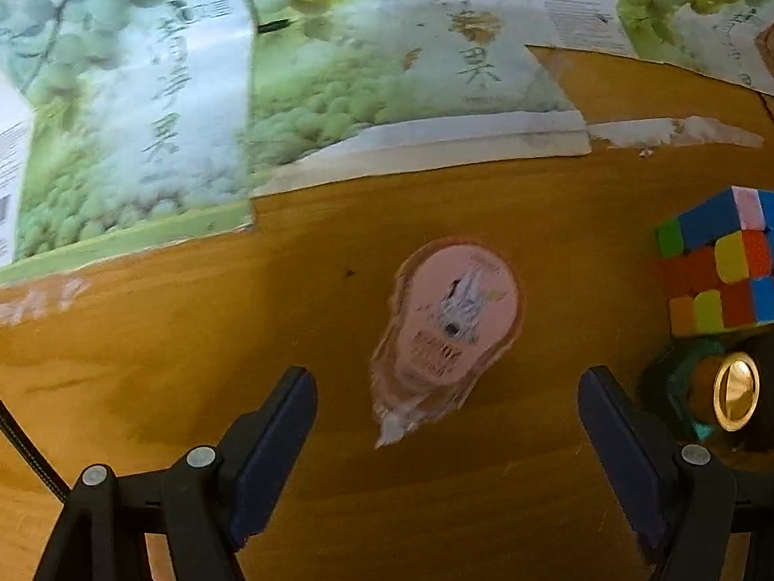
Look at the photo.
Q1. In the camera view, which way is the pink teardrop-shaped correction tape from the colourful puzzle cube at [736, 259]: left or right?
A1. left

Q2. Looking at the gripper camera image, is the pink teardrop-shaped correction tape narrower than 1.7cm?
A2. nope

